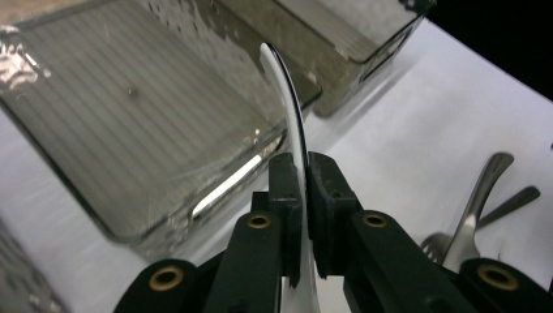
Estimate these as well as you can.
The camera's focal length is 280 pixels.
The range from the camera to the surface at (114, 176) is 20.9 cm.
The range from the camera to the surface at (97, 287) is 17.7 cm.
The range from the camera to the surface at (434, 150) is 29.1 cm.
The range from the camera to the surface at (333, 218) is 7.4 cm.
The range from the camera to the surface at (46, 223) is 18.8 cm.
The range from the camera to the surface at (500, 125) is 33.0 cm.
